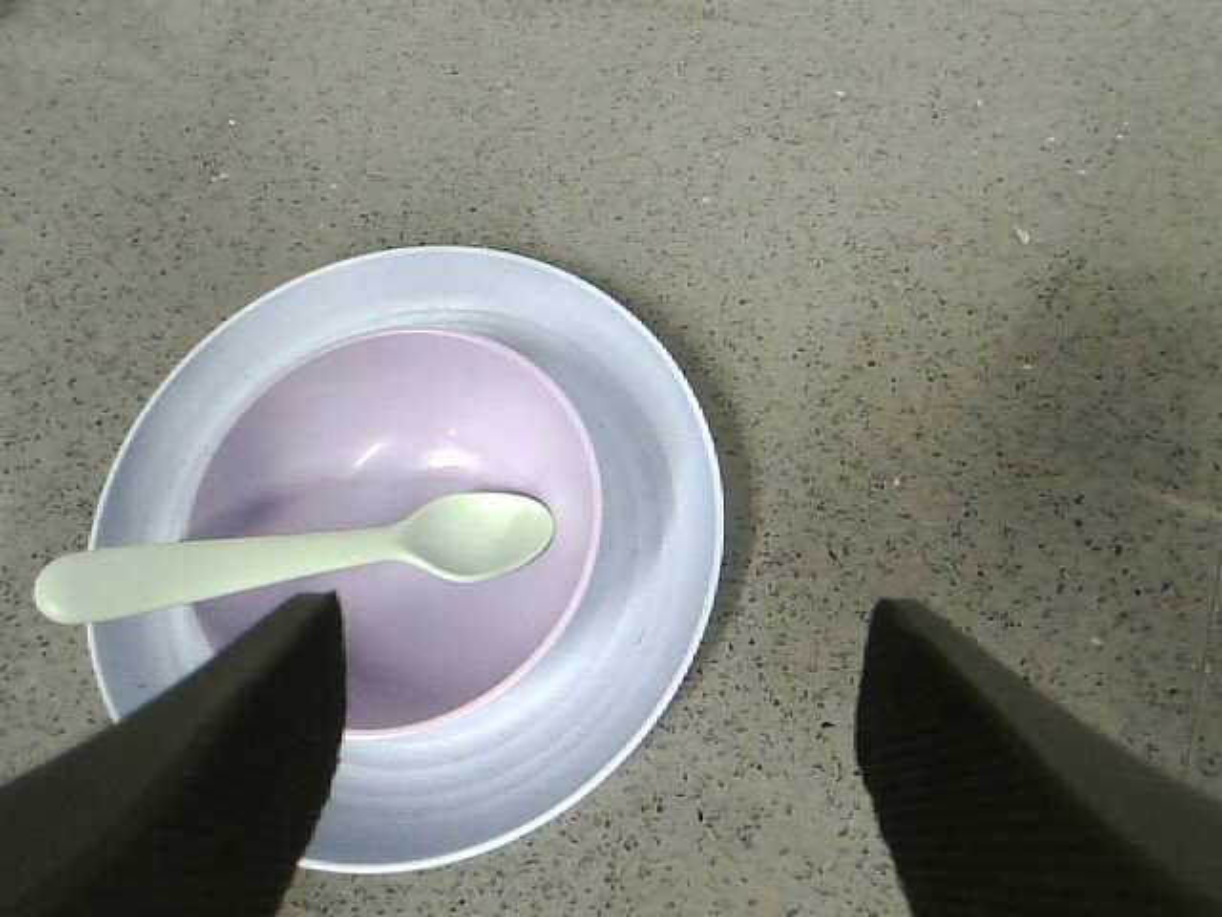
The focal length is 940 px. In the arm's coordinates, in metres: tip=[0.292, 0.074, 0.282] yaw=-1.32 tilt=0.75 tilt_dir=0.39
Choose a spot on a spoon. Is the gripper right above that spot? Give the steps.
Spoon: at (464, 535)
Going straight down, the gripper lands at: (676, 744)
Gap right in the picture ≈ -0.072 m
Gap up in the picture ≈ 0.068 m
Picture right, in the arm's axes = (cos(yaw), sin(yaw)) = (cos(-1.32), sin(-1.32)) = (0.248, -0.969)
Picture up, in the arm's axes = (-sin(yaw), cos(yaw)) = (0.969, 0.248)
Move = gap right · picture right + gap up · picture up = -0.072 · (0.248, -0.969) + 0.068 · (0.969, 0.248) = (0.048, 0.087) m
New position = tip + move = (0.292, 0.074) + (0.048, 0.087) = (0.340, 0.161) m
Length of the move = √(0.048² + 0.087²) = 0.099 m
Lined up (within 0.02 m)? 0.099 ≥ 0.02, so no
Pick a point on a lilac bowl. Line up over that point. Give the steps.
Lilac bowl: at (401, 419)
Going straight down, the gripper lands at: (676, 744)
Gap right in the picture ≈ -0.099 m
Gap up in the picture ≈ 0.112 m
Picture right, in the arm's axes = (cos(yaw), sin(yaw)) = (cos(-1.32), sin(-1.32)) = (0.248, -0.969)
Picture up, in the arm's axes = (-sin(yaw), cos(yaw)) = (0.969, 0.248)
Move = gap right · picture right + gap up · picture up = -0.099 · (0.248, -0.969) + 0.112 · (0.969, 0.248) = (0.084, 0.124) m
New position = tip + move = (0.292, 0.074) + (0.084, 0.124) = (0.376, 0.198) m
Length of the move = √(0.084² + 0.124²) = 0.150 m
Lined up before the move (within 0.02 m)? 0.150 ≥ 0.02, so no
